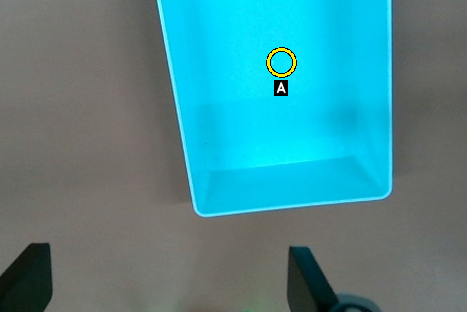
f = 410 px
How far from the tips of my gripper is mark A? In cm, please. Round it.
41 centimeters.
